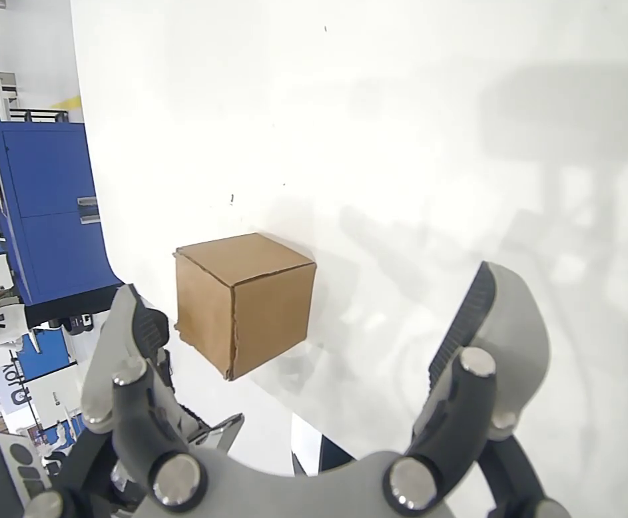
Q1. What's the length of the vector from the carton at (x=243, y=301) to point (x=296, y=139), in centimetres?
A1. Around 12.9 centimetres, point to point.

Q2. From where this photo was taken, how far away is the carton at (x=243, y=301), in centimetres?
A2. I'd estimate 21.1 centimetres.

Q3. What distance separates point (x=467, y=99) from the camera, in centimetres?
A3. Maybe 16.8 centimetres.

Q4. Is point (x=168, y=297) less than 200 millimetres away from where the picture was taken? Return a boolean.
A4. False

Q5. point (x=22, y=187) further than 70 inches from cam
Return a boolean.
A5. False

